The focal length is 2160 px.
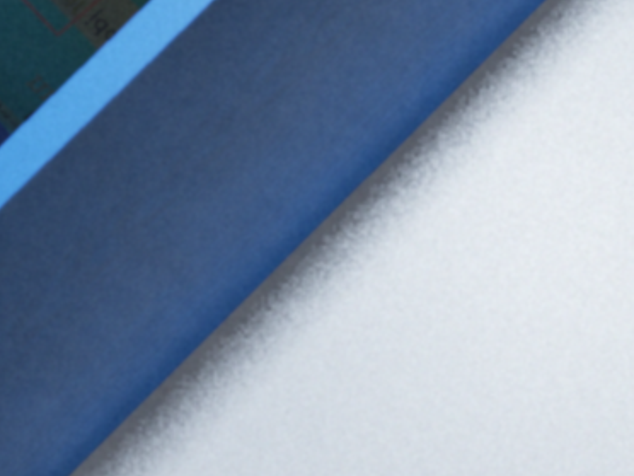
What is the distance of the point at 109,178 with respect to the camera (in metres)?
0.324

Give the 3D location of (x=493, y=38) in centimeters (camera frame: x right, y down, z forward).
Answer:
(3.8, -4.3, 46.5)

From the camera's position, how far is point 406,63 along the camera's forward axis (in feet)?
1.379

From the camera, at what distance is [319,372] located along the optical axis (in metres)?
0.460

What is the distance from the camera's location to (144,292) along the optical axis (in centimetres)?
39.1

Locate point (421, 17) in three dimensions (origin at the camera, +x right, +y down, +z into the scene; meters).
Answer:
(0.019, -0.041, 0.403)

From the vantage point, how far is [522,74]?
0.475 meters

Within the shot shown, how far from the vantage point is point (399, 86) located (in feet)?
1.409

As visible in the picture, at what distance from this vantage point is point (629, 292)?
18.20 inches

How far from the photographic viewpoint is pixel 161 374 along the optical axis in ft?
1.487

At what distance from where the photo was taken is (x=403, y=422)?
1.500 feet
